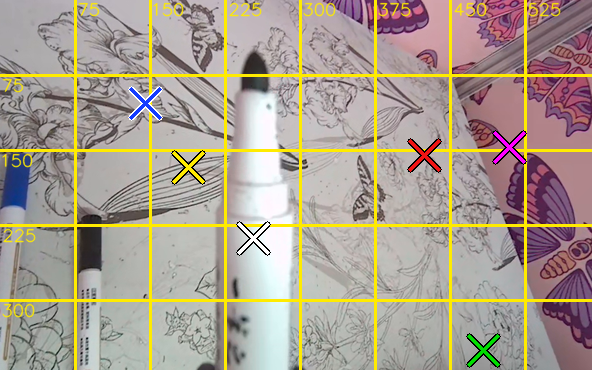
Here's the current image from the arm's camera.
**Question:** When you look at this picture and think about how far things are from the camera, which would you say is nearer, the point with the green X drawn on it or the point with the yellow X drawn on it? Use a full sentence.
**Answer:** Of the point with the green X drawn on it and the point with the yellow X drawn on it, the camera is closer to the point with the yellow X drawn on it.

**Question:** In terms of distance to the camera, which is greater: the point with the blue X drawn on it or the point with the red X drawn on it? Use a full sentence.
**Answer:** Of the point with the blue X drawn on it and the point with the red X drawn on it, the one farther from the camera is the point with the red X drawn on it.

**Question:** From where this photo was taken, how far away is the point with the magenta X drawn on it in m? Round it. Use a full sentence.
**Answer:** The distance between the camera and the point with the magenta X drawn on it comes out to 0.82 m.

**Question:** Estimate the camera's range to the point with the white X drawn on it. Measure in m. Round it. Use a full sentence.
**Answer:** The distance between the camera and the point with the white X drawn on it comes out to 0.07 m.

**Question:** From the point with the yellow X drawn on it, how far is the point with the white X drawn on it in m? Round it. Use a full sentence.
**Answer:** The estimated distance from the point with the white X drawn on it to the point with the yellow X drawn on it is 0.30 m.

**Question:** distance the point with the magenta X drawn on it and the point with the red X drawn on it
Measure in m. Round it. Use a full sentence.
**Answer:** The real-world distance between the point with the magenta X drawn on it and the point with the red X drawn on it is approximately 0.26 m.

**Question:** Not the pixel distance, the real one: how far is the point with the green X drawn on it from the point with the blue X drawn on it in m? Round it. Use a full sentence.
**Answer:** The point with the green X drawn on it and the point with the blue X drawn on it are 0.48 m apart.

